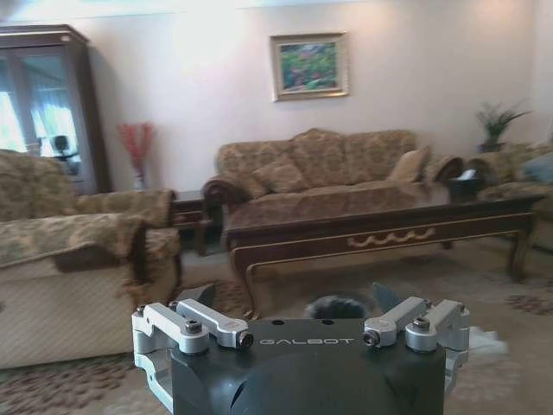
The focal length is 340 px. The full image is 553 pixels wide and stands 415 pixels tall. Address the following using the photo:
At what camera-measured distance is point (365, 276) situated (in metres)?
2.27

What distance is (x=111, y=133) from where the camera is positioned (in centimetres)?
354.7

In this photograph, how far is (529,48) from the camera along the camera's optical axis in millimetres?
3847

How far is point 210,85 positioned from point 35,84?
1579 mm

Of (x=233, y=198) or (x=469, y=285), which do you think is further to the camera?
(x=233, y=198)

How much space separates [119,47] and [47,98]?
0.87 metres

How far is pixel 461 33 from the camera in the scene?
12.265ft

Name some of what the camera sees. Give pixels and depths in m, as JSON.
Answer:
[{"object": "bin", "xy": [337, 306], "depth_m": 1.384}]

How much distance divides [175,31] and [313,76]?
1.48m

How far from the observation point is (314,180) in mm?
3506

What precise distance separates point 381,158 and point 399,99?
80.7cm

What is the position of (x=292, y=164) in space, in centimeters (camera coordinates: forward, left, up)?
(343.0, -14.7, 48.1)

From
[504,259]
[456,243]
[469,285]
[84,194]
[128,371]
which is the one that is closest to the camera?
[128,371]

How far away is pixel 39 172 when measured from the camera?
6.366 ft

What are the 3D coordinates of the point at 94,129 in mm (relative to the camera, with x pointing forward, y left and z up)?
(3325, 1795, 818)

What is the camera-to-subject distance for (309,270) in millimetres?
2477

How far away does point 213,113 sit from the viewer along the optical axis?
3.63 m

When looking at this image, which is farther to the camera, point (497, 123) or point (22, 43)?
point (497, 123)
